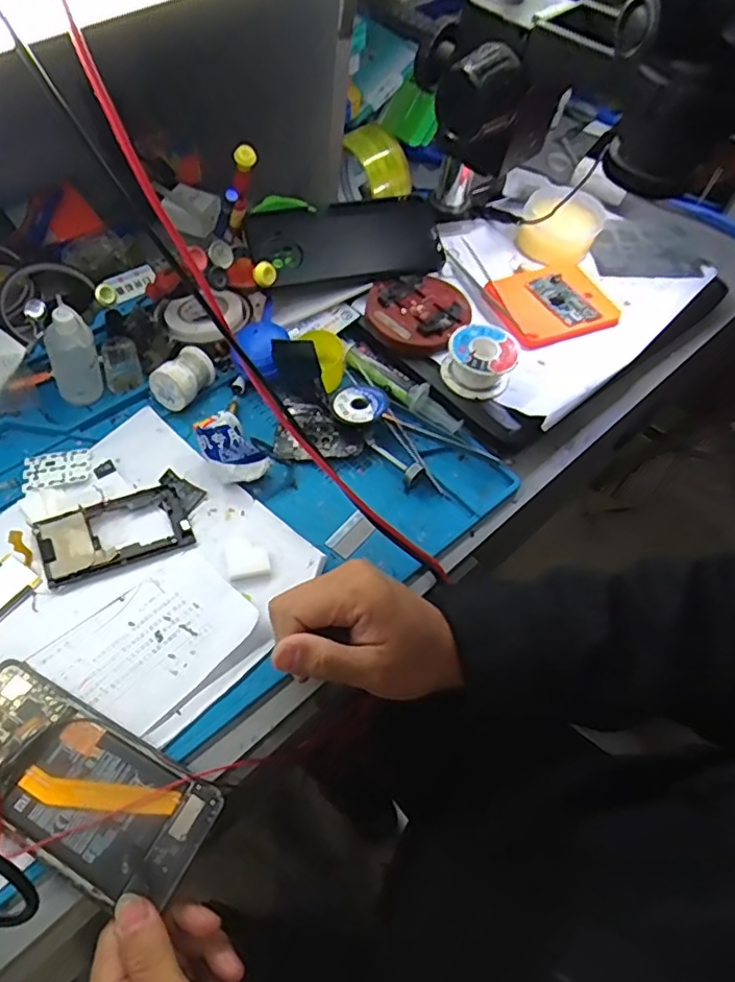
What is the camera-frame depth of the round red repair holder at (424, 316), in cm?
50.8
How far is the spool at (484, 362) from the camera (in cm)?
48.3
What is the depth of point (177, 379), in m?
0.460
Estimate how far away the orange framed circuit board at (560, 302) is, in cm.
53.7
